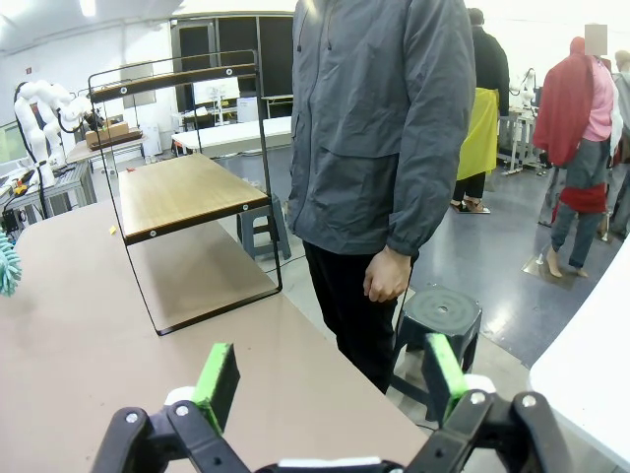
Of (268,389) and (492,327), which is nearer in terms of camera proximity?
(268,389)

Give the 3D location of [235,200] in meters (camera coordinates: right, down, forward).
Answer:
(-0.110, -0.063, 0.481)

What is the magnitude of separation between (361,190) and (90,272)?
58.0 centimetres

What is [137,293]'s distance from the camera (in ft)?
1.881

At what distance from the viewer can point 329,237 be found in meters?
0.723

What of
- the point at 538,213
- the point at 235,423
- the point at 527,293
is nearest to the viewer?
the point at 235,423

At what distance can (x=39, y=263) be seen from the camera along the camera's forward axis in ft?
2.242

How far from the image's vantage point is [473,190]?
2.907 meters

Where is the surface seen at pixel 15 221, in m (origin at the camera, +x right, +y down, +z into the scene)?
(-2.006, -0.166, 1.756)

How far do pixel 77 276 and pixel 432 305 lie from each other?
1.137 meters

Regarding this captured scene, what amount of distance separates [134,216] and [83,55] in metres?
6.676

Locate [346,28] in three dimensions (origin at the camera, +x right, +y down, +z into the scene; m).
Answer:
(0.056, -0.383, 0.542)

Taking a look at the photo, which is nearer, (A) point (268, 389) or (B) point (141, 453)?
(B) point (141, 453)

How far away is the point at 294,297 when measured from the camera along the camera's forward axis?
205.3 centimetres

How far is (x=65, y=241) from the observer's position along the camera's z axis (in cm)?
78.2

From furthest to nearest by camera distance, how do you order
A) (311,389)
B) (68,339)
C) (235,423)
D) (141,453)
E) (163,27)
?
(163,27)
(68,339)
(311,389)
(235,423)
(141,453)

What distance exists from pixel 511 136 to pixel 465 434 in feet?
17.549

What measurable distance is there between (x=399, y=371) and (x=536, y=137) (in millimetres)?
1645

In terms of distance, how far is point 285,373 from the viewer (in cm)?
41.4

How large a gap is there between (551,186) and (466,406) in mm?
3251

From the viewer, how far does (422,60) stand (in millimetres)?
496

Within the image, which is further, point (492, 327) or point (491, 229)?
point (491, 229)

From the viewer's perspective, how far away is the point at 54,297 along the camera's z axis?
55.9cm
